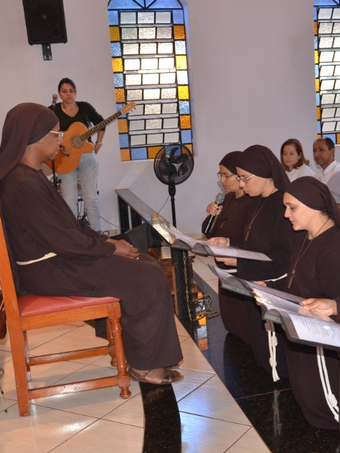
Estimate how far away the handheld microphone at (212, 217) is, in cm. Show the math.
Opposite edges: (222, 192), (204, 233)
Physical size across the view ≈ 40.4 cm
Size in pixels = √((222 - 204)² + (233 - 192)²) = 45 px
Focal length ≈ 590 px
Distance from the camera = focal length · physical size / size in pixels = 590 · 40.4 / 45 = 529.7 cm
